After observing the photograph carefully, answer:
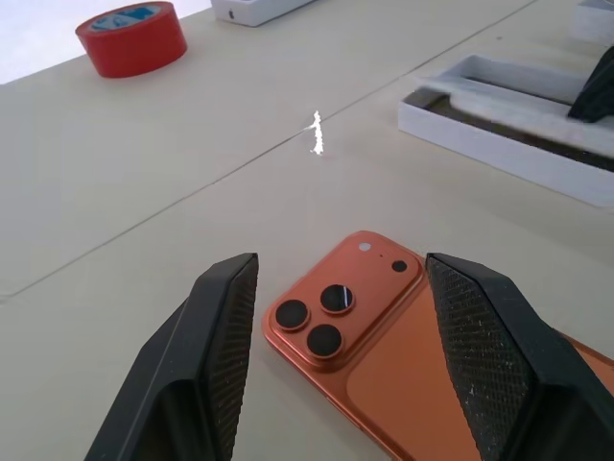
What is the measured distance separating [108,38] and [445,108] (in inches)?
14.96

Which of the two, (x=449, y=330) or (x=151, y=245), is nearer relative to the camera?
(x=449, y=330)

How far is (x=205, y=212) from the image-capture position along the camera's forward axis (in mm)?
245

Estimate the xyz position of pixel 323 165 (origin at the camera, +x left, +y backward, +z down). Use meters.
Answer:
(-0.011, -0.261, -0.045)

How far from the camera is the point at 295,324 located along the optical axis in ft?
0.52

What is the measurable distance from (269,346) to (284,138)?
0.17 meters

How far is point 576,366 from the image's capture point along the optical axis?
0.06 metres

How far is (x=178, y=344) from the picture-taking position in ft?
0.21

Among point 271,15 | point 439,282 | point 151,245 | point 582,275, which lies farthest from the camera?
point 271,15

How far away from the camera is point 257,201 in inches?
9.62

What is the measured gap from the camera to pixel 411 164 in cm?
24.7

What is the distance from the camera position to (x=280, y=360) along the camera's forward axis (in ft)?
0.54

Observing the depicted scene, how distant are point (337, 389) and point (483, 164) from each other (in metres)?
0.17

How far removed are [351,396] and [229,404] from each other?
0.261 ft

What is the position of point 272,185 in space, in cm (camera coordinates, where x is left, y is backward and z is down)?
(2.3, -25.4, -3.0)

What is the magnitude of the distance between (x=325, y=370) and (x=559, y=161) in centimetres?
17.1

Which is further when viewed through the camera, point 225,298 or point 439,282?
point 439,282

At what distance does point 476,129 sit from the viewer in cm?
23.6

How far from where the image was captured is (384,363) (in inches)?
5.74

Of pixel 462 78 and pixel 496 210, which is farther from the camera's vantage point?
pixel 462 78

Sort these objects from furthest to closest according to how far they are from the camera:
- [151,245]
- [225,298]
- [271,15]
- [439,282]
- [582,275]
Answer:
[271,15] > [151,245] > [582,275] > [439,282] > [225,298]

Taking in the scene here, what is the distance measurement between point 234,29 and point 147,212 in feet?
1.19

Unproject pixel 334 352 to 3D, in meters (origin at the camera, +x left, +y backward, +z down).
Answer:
(-0.010, -0.148, 0.048)
